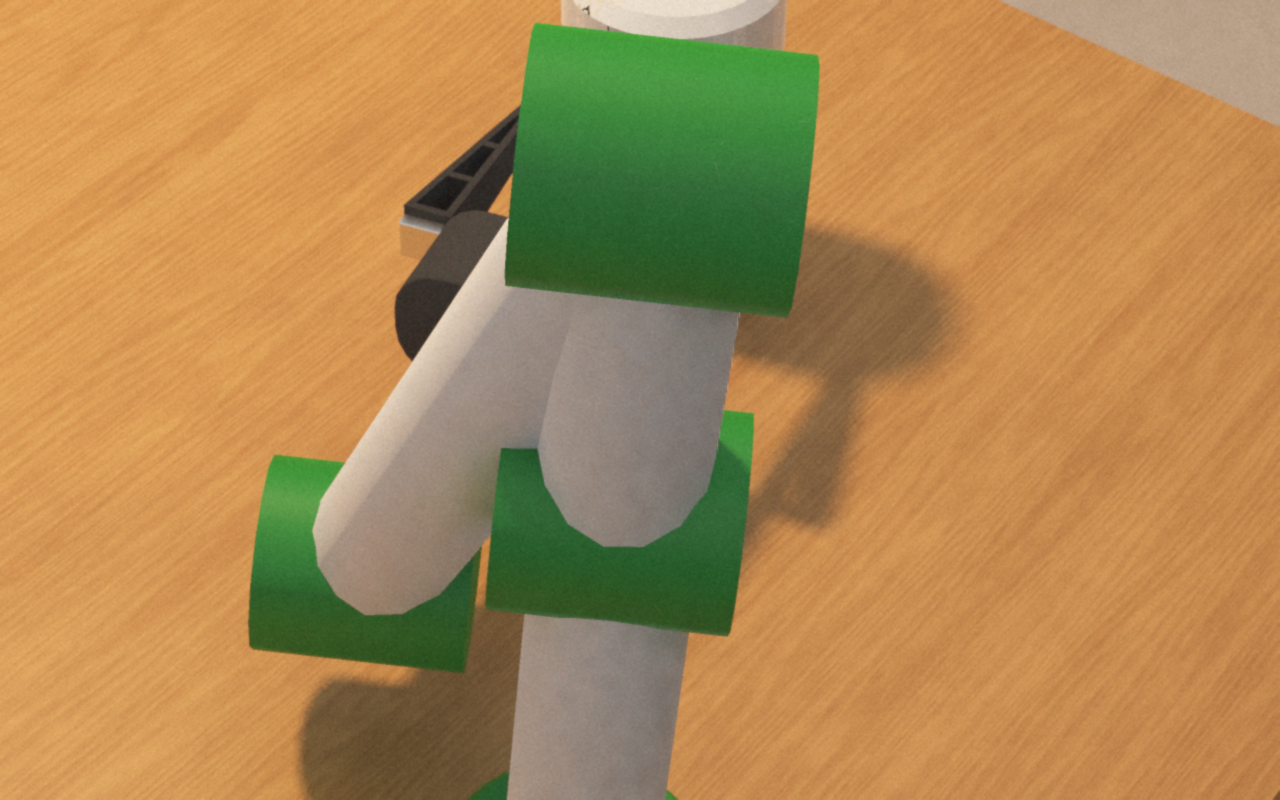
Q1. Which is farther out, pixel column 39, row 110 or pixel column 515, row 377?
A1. I'd go with pixel column 39, row 110.

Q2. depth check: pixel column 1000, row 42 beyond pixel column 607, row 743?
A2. yep

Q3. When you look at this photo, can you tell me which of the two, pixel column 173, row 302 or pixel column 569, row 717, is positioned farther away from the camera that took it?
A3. Pixel column 173, row 302, it's more distant.

